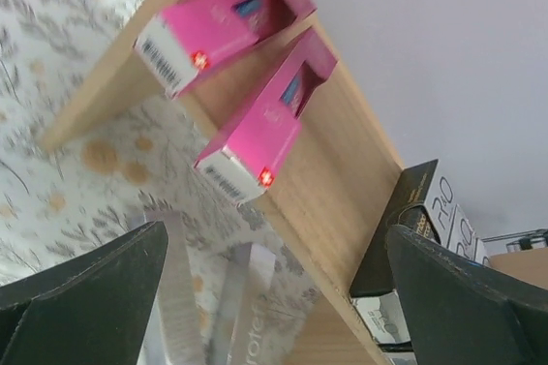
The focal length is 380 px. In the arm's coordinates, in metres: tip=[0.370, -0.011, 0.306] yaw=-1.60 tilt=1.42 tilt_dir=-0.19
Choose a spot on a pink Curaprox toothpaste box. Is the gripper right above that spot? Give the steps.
Pink Curaprox toothpaste box: at (199, 34)
Where the gripper would land: (41, 310)
Error right in the image: about -0.026 m (measured in the arm's xy plane; from this camera angle, the point appears right of the landing spot)
Error up in the image: about 0.114 m
Image right, in the arm's axes = (cos(yaw), sin(yaw)) = (cos(-1.60), sin(-1.60)) = (-0.029, -1.000)
Image up, in the arm's axes = (-sin(yaw), cos(yaw)) = (1.000, -0.029)
Move = error right * image right + error up * image up = -0.026 * (-0.029, -1.000) + 0.114 * (1.000, -0.029) = (0.115, 0.023) m
Target = tip + move = (0.370, -0.011) + (0.115, 0.023) = (0.485, 0.012) m
Distance to move = sqrt(0.115^2 + 0.023^2) = 0.117 m
Lined up (within 0.02 m)? 0.117 >= 0.02, so no
